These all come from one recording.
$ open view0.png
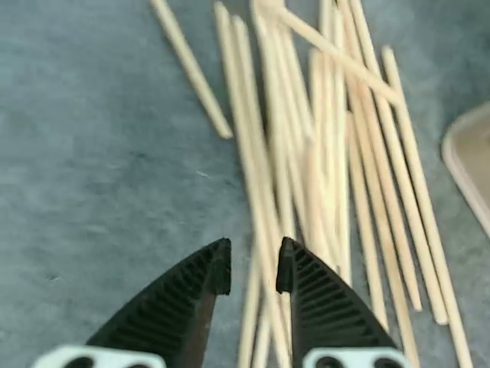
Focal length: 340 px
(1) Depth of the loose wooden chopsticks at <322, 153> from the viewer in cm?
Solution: Roughly 17.6 centimetres from the viewpoint.
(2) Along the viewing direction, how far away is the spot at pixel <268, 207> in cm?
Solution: Depth: 17.4 centimetres.
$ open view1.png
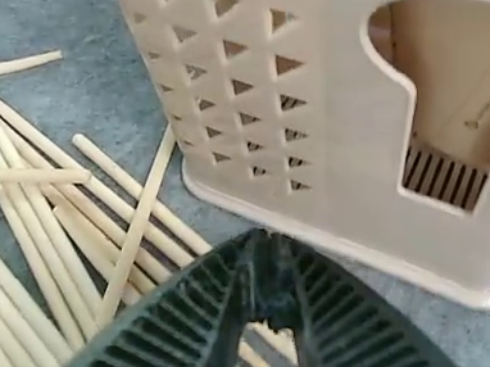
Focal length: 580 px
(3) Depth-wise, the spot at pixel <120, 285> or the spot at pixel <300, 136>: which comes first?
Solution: The spot at pixel <300, 136>, by the look of it.
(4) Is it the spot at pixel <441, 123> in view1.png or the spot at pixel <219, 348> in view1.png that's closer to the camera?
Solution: The spot at pixel <219, 348> in view1.png is nearer the lens.
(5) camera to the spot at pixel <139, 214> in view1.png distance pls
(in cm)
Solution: That's 23.4 centimetres.
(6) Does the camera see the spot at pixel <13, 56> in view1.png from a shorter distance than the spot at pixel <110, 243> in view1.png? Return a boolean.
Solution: False
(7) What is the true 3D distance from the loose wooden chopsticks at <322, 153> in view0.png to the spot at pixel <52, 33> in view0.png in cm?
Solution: The distance is about 15.5 centimetres.
